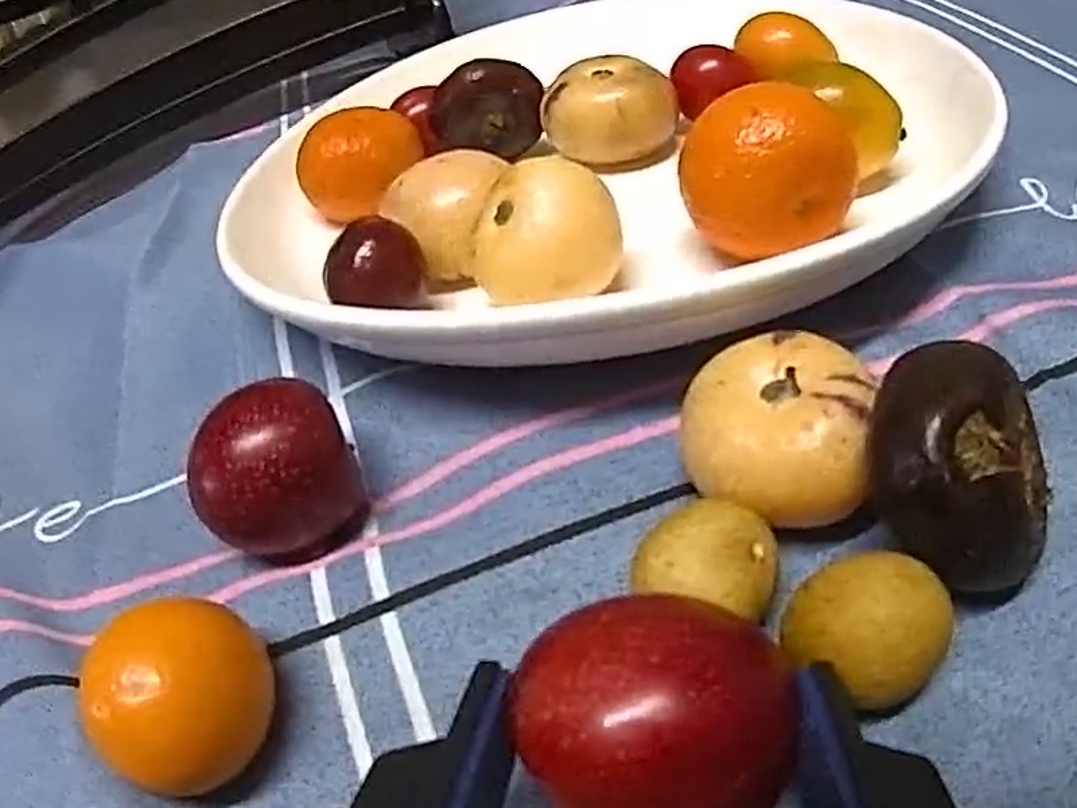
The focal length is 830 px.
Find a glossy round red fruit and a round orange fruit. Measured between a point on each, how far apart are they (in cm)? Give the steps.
Glossy round red fruit: at (653, 711), depth ≈ 10.2 cm
Round orange fruit: at (175, 694), depth ≈ 12.1 cm
Gap in the image plane ≈ 8.2 cm
Depth gap = 12.1 - 10.2 = 1.9 cm
Distance = √(gap in the image plane² + depth gap²) = √(8.2² + 1.9²) = 8.4 cm
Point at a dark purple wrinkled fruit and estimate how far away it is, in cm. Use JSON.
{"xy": [953, 438], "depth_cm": 12.5}
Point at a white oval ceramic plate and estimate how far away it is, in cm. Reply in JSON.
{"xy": [676, 292], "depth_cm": 15.9}
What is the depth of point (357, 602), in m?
0.163
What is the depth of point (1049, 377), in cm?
17.7
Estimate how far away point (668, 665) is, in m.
0.105
